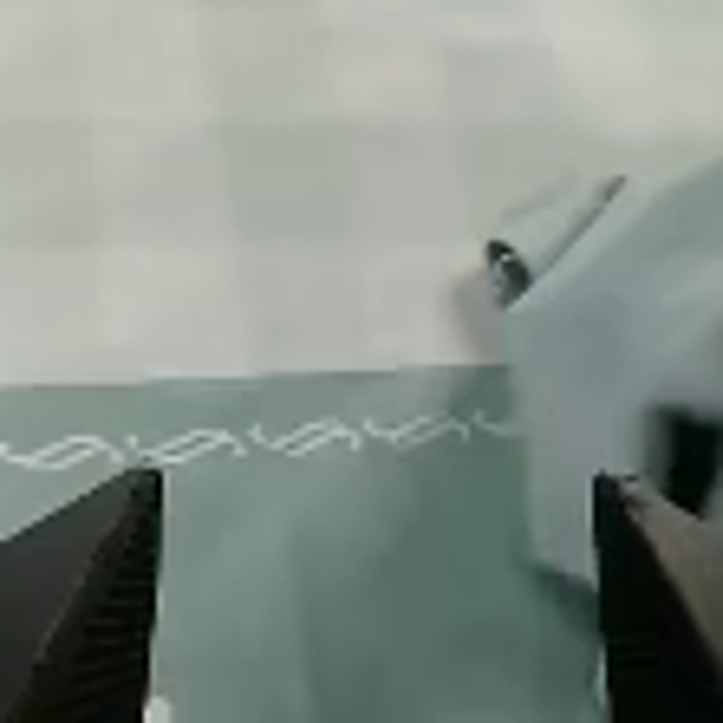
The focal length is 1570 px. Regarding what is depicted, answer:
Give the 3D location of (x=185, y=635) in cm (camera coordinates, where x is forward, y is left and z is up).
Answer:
(41.2, 4.6, -7.1)

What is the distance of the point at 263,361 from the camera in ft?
1.45

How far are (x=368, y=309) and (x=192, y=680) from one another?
0.387ft

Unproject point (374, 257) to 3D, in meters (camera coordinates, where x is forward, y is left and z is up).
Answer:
(0.463, -0.004, 0.031)

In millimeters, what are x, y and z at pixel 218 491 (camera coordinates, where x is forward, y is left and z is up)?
(426, 39, -35)

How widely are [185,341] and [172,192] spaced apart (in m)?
0.04

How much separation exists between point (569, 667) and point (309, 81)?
189 millimetres

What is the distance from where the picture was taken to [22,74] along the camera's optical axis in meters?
0.44

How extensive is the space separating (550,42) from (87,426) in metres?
0.20

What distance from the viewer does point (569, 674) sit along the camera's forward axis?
446 millimetres

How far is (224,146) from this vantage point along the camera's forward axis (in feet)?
1.50

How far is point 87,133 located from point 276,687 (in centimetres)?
16.3

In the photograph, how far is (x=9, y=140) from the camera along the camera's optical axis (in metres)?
0.43

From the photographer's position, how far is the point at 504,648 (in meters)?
0.44

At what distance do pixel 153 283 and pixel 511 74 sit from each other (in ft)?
0.47

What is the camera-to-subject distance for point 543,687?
44.2cm

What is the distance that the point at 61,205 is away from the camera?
0.43m

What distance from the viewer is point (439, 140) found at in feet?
1.58
